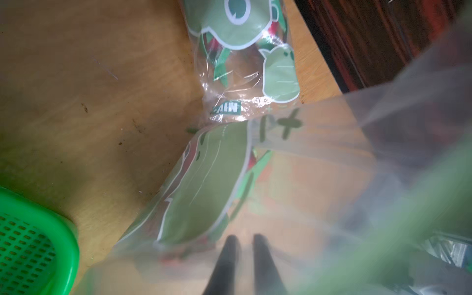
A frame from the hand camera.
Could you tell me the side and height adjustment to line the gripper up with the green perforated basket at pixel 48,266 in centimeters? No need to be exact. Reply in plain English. The sideways and vertical offset from the gripper's axis to the green perforated basket at pixel 48,266 is 26 centimeters to the left and 14 centimeters down.
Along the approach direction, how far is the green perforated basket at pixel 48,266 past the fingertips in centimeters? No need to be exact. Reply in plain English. Along where the gripper points, the separation between its tips and the green perforated basket at pixel 48,266 is 7 centimeters.
